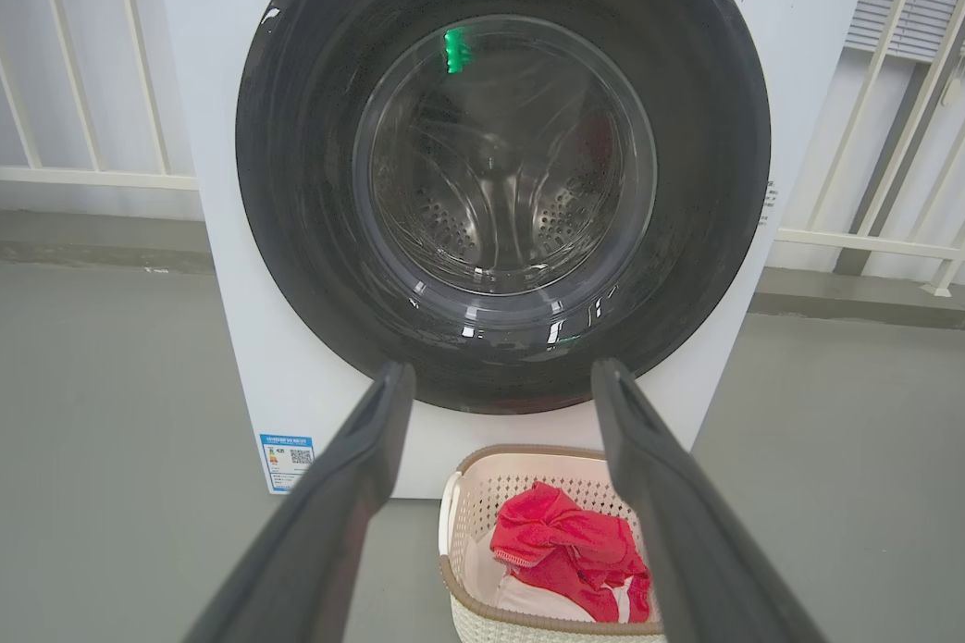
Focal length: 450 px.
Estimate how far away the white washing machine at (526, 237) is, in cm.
46.4
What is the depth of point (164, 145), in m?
1.161
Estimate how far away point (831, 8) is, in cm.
37.8
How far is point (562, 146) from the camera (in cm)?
44.4
